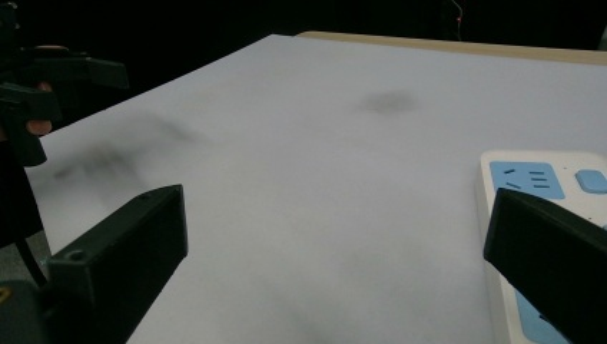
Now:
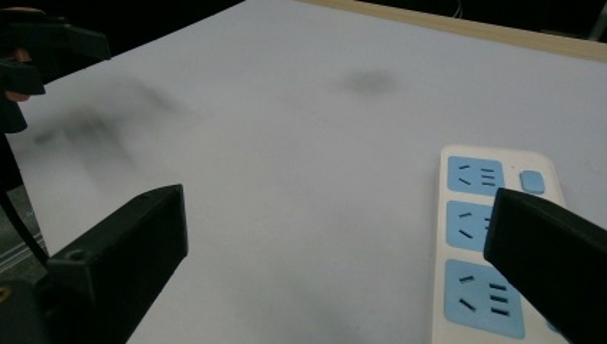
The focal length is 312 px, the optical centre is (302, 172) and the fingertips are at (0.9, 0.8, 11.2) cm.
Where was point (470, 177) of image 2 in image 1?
[518, 180]
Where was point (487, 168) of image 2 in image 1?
[536, 171]
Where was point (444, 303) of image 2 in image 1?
[521, 324]
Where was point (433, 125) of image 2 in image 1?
[462, 137]
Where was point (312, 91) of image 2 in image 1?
[330, 114]
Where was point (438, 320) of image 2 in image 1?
[517, 342]
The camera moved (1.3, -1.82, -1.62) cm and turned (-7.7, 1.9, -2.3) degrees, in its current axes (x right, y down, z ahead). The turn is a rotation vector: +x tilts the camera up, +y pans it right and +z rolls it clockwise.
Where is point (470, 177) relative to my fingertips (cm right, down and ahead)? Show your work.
In image 1: (518, 180)
Lens distortion: small
With the camera's turn undone = (518, 180) rotated by (7.7, -1.9, 2.3) degrees = (504, 147)
Shift in x = 504 - 470 = 34 px
Pixels from centre = 504 - 302 = 202 px
Depth = (focal length * move right - pixels from centre * move ahead) / shift = (312 * 1.3 - 202 * (-1.62)) / 34 = (405.6 - (-327.24)) / 34 = 732.84 / 34 = 21.6 cm
Right of the camera = (x - centre x) * depth / focal length = (470 - 302) * 21.6 / 312 = 11.6 cm
Down from the camera = (y - centre y) * depth / focal length = (177 - 172) * 21.6 / 312 = 0.3 cm
From the fingertips = (right, down, depth) - fingertips = (11.6, 0.3, 21.6) - (0.9, 0.8, 11.2) = (10.7, -0.5, 10.4) cm
If I closed now, would that point be between the fingertips? no
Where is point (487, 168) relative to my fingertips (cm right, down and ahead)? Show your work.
In image 1: (536, 171)
Lens distortion: small
With the camera's turn undone = (536, 171) rotated by (7.7, -1.9, 2.3) degrees = (523, 138)
Shift in x = 523 - 487 = 36 px
Pixels from centre = 523 - 302 = 221 px
Depth = (focal length * move right - pixels from centre * move ahead) / shift = (312 * 1.3 - 221 * (-1.62)) / 36 = (405.6 - (-358.02)) / 36 = 763.62 / 36 = 21.2 cm
Right of the camera = (x - centre x) * depth / focal length = (487 - 302) * 21.2 / 312 = 12.6 cm
Down from the camera = (y - centre y) * depth / focal length = (168 - 172) * 21.2 / 312 = -0.3 cm
From the fingertips = (right, down, depth) - fingertips = (12.6, -0.3, 21.2) - (0.9, 0.8, 11.2) = (11.7, -1.1, 10.0) cm
If I closed now, would that point be between the fingertips? no
